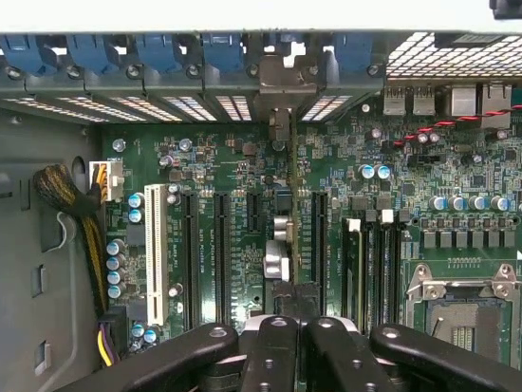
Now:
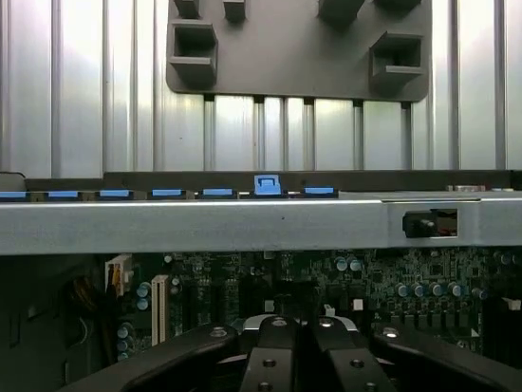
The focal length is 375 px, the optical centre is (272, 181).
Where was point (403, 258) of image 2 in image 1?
[440, 167]
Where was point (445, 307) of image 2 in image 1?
[487, 224]
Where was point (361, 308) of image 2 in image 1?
[390, 219]
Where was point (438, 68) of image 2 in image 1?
out of view
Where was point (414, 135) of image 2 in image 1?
hidden
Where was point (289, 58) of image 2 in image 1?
out of view
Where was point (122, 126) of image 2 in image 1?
hidden
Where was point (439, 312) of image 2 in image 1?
[481, 230]
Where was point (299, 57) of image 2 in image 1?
out of view
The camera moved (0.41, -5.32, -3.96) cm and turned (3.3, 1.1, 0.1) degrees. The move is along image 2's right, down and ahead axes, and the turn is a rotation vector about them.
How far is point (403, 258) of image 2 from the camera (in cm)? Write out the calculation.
Match in image 1: (440, 167)
Lens distortion: small
With the camera's turn undone = (440, 167) rotated by (-3.3, -1.1, -0.1) degrees = (431, 188)
Disparity in y = 188 - 258 = -70 px
Pixels from centre = 188 - 181 = 7 px
Depth = (focal length · move down - pixels from centre · move ahead) / disparity = (375 · (-5.32) - 7 · (-3.96)) / (-70) = (-1995 - (-27.72)) / (-70) = -1967.28 / (-70) = 28.1 cm
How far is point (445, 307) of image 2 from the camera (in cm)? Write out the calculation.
Match in image 1: (487, 224)
Lens distortion: small
With the camera's turn undone = (487, 224) rotated by (-3.3, -1.1, -0.1) degrees = (479, 245)
Disparity in y = 245 - 307 = -62 px
Pixels from centre = 245 - 181 = 64 px
Depth = (focal length · move down - pixels from centre · move ahead) / disparity = (375 · (-5.32) - 64 · (-3.96)) / (-62) = (-1995 - (-253.44)) / (-62) = -1741.56 / (-62) = 28.1 cm
